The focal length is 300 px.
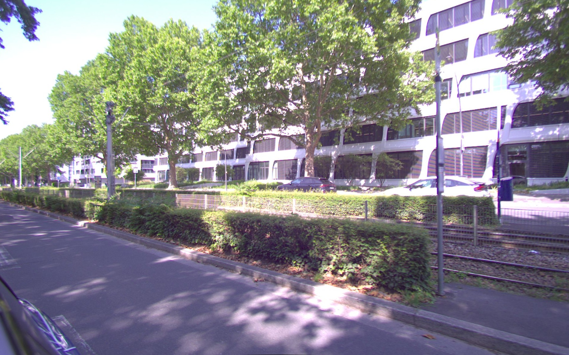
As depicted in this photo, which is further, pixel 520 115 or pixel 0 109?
pixel 0 109

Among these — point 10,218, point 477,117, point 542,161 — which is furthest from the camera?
point 477,117

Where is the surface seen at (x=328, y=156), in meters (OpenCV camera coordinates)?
(6.49, -2.59, 39.99)

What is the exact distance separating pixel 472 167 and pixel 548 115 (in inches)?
273

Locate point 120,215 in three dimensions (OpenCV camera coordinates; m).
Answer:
(-5.29, 1.26, 9.78)

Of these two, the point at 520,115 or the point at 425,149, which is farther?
the point at 425,149

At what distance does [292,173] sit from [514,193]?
36.3 m

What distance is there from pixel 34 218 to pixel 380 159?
26.9 metres

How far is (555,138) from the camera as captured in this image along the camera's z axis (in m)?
24.9

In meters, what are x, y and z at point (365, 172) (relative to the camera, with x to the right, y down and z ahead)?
(10.55, -0.53, 36.67)

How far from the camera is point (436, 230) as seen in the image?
346 inches

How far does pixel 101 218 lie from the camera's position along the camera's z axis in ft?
35.4

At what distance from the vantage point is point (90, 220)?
11.6 metres

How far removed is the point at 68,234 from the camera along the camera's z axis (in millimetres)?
9254

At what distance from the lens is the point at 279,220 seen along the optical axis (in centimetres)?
1143

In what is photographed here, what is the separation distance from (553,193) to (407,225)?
17.1 meters

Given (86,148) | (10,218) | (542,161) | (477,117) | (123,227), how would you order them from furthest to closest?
1. (86,148)
2. (477,117)
3. (542,161)
4. (10,218)
5. (123,227)

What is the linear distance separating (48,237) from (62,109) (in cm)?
5648

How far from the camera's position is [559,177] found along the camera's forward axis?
24947 mm

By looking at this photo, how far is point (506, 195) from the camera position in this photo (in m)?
10.8

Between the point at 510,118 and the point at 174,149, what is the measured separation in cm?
3978

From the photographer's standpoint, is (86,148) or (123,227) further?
(86,148)

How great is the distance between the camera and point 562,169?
29.9 metres
